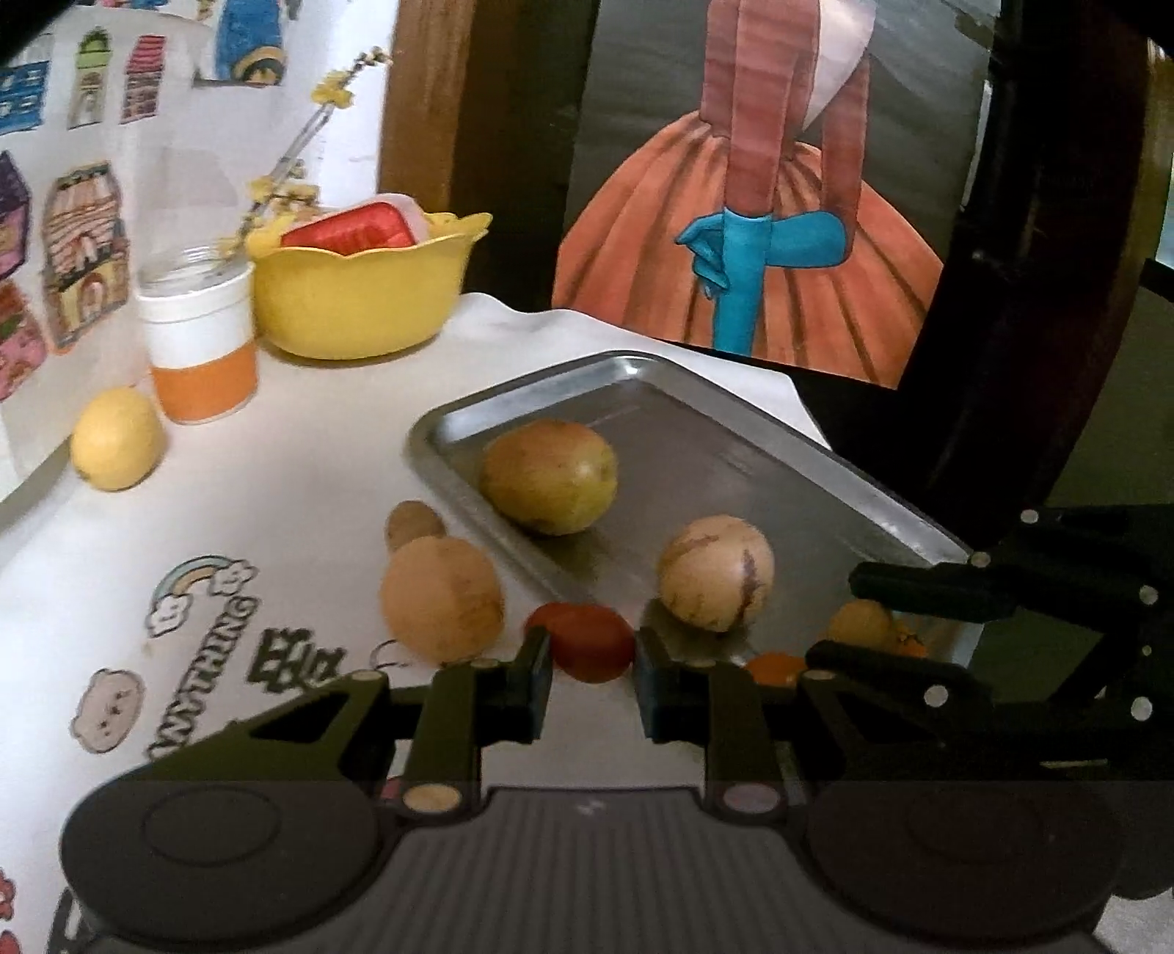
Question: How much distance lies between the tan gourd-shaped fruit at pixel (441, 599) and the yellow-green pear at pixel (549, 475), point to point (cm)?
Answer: Approximately 7.4cm

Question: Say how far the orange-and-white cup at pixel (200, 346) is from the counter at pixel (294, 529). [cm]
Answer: Approximately 14.6cm

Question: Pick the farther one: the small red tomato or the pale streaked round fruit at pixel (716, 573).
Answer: The pale streaked round fruit

